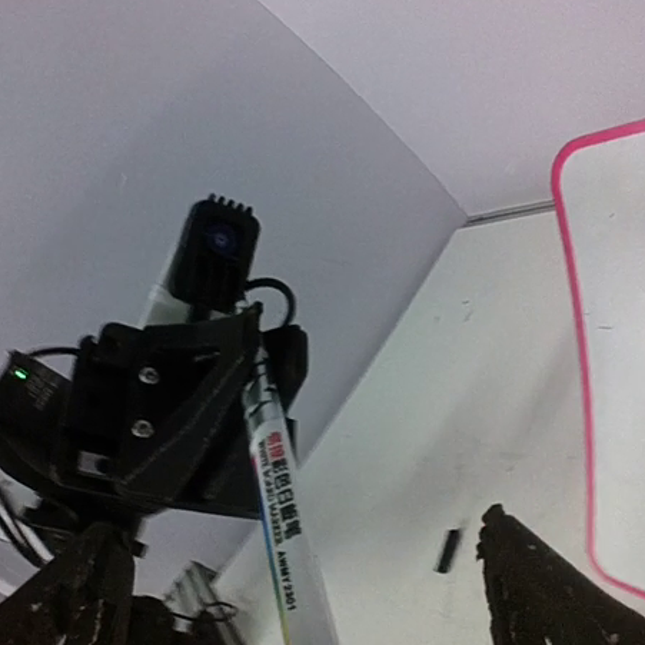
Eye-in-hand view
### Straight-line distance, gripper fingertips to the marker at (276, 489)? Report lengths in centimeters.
2.3 cm

